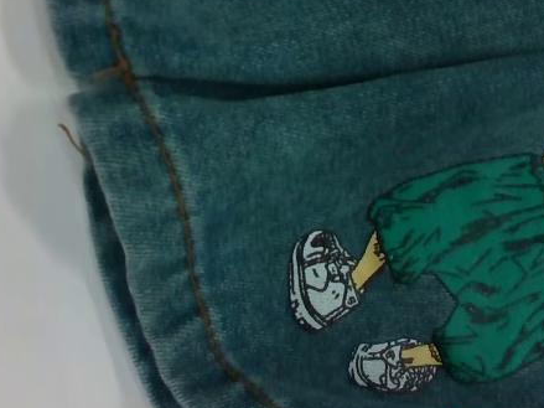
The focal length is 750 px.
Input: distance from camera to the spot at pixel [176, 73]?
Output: ~18.9cm
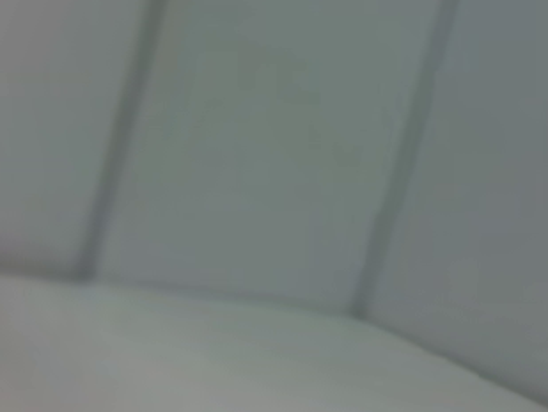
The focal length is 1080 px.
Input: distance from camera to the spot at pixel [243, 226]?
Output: ~115.2cm
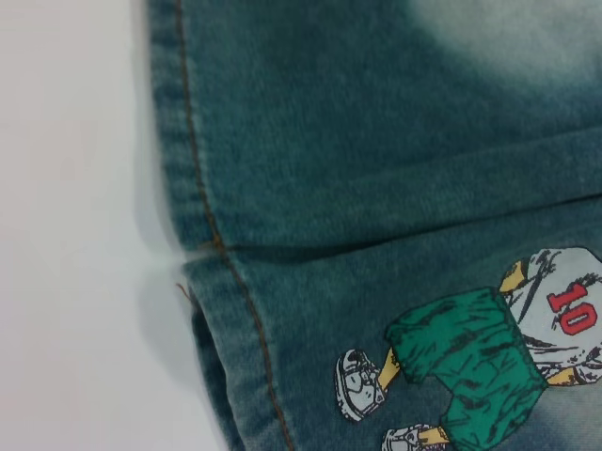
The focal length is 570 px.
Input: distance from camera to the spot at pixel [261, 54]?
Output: ~25.0cm
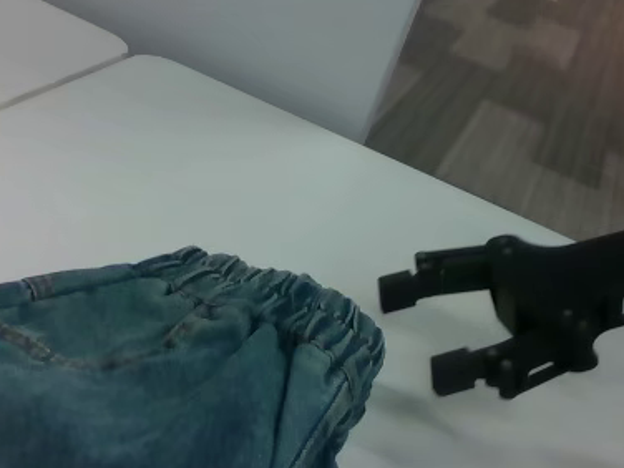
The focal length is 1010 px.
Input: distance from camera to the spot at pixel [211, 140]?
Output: ~68.5cm
